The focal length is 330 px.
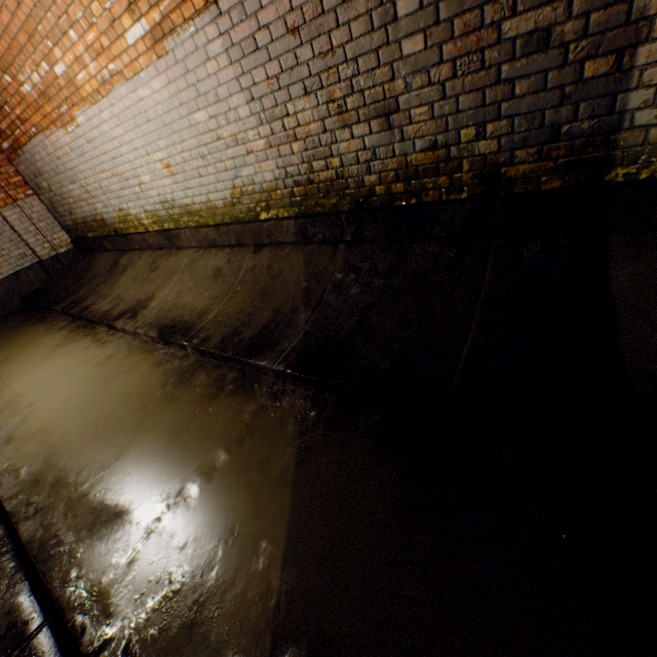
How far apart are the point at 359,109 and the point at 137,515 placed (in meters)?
3.06

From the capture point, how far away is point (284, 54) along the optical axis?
7.93 feet

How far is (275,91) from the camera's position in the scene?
8.65ft

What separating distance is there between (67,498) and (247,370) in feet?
4.75

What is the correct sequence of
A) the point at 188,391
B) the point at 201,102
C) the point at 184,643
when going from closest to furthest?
1. the point at 184,643
2. the point at 188,391
3. the point at 201,102

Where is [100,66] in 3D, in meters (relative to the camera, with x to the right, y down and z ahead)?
(-2.39, -2.74, 3.43)

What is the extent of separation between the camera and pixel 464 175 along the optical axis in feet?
7.56

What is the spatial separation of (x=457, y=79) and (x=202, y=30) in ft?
6.82

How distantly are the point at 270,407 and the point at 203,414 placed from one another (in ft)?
1.83

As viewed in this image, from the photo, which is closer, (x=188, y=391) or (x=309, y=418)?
(x=309, y=418)

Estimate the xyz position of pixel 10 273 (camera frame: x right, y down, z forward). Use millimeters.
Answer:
(-6442, -1113, 6660)

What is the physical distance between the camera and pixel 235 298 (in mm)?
3473

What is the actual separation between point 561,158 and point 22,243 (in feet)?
29.8

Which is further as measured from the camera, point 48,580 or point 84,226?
point 84,226

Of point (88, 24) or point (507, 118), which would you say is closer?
point (507, 118)

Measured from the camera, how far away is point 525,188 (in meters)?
2.17

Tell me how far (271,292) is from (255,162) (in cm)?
127

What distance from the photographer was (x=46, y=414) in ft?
10.3

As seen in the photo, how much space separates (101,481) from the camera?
7.34 ft

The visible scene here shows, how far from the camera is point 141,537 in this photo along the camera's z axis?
1821 millimetres

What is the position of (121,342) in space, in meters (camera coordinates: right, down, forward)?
(-2.47, 0.17, 3.92)

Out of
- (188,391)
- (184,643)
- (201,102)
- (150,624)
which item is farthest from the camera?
(201,102)

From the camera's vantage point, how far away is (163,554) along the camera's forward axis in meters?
1.71
